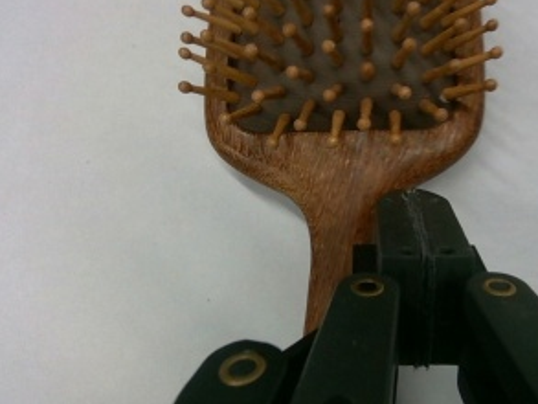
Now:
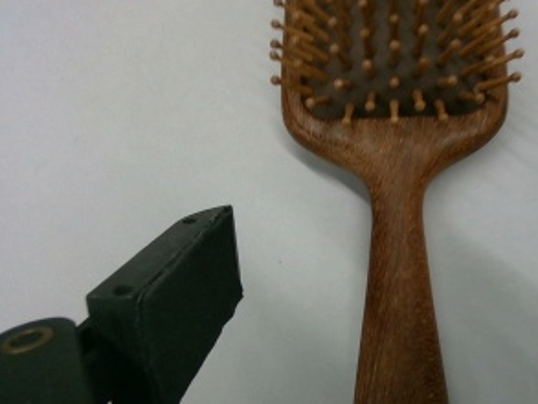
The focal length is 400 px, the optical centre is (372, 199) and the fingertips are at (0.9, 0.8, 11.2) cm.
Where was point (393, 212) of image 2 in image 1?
[334, 252]
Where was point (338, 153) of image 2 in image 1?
[271, 176]
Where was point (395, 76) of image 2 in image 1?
[336, 83]
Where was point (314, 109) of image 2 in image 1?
[242, 120]
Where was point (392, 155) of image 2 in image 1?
[335, 180]
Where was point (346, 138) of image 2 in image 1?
[280, 157]
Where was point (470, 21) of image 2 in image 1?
[437, 7]
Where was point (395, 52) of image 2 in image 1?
[332, 53]
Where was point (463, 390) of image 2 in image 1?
out of view
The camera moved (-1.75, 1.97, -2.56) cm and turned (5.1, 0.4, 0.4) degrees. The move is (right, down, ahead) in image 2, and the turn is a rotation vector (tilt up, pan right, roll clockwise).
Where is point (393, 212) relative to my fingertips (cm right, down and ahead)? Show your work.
Match in image 1: (334, 252)
Lens distortion: small
Corrected for the turn = (334, 252) rotated by (-5.1, -0.4, -0.4) degrees = (331, 289)
Parallax in y = 289 - 212 = 77 px
Pixels from centre = 289 - 199 = 90 px
Depth = (focal length × move down - pixels from centre × move ahead) / parallax = (400 × 1.97 - 90 × (-2.56)) / 77 = (788 - (-230.4)) / 77 = 1018.4 / 77 = 13.2 cm
Right of the camera = (x - centre x) × depth / focal length = (393 - 372) × 13.2 / 400 = 0.7 cm
Down from the camera = (y - centre y) × depth / focal length = (212 - 199) × 13.2 / 400 = 0.4 cm
Offset = (right, down, depth) - fingertips = (0.7, 0.4, 13.2) - (0.9, 0.8, 11.2) = (-0.2, -0.4, 2.0) cm
Between the fingers? no
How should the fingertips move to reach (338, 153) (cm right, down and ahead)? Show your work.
Match in image 1: (271, 176)
Lens distortion: small
Corrected for the turn = (271, 176) rotated by (-5.1, -0.4, -0.4) degrees = (268, 212)
Parallax in x = 268 - 338 = -70 px
Pixels from centre = 268 - 372 = -104 px
Depth = (focal length × move right - pixels from centre × move ahead) / parallax = (400 × (-1.75) - (-104) × (-2.56)) / (-70) = (-700 - 266.24) / (-70) = -966.24 / (-70) = 13.8 cm
Right of the camera = (x - centre x) × depth / focal length = (338 - 372) × 13.8 / 400 = -1.2 cm
Down from the camera = (y - centre y) × depth / focal length = (153 - 199) × 13.8 / 400 = -1.6 cm
Offset = (right, down, depth) - fingertips = (-1.2, -1.6, 13.8) - (0.9, 0.8, 11.2) = (-2.1, -2.4, 2.6) cm
Between the fingers? no
